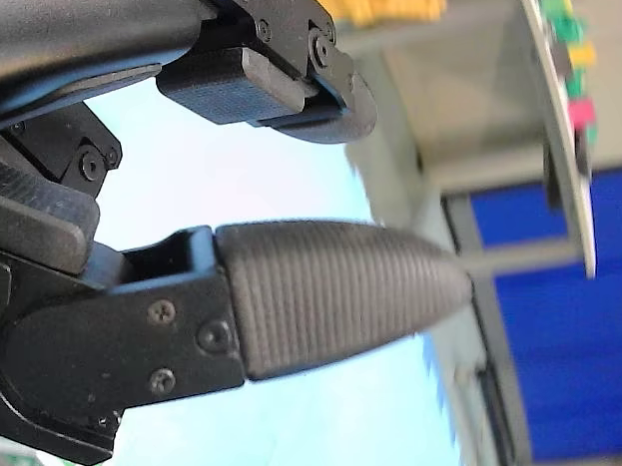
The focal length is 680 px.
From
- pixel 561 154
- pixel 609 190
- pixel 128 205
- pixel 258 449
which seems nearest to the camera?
pixel 128 205

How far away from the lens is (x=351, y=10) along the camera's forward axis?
1.575m

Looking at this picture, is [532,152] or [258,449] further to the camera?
[532,152]

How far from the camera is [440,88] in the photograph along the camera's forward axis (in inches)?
99.16

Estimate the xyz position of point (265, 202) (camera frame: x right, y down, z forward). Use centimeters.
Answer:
(-3.0, -2.0, 43.6)

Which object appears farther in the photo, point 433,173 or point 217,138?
point 433,173

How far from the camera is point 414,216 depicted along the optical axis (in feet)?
8.191

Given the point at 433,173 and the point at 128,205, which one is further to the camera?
the point at 433,173

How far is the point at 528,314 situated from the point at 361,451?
254.2cm

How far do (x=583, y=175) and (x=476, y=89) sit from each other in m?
0.907

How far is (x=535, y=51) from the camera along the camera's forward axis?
153.2cm

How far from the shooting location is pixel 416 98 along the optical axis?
8.449 ft

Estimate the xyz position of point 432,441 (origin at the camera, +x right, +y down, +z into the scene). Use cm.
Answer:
(12.9, 21.5, 66.5)

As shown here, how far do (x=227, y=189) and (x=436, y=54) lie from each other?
221.1 cm

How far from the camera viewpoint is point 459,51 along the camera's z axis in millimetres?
2403

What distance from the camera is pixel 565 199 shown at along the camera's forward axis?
1749 millimetres

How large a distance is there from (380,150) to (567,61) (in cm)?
85.0

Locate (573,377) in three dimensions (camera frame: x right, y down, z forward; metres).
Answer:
(1.258, 0.666, 2.892)

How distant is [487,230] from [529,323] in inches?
19.10

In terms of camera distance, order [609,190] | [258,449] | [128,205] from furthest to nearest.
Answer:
[609,190], [258,449], [128,205]

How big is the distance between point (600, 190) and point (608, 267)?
37.5 centimetres

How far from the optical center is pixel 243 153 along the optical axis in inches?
16.56

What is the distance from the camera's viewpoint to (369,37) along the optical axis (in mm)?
1679
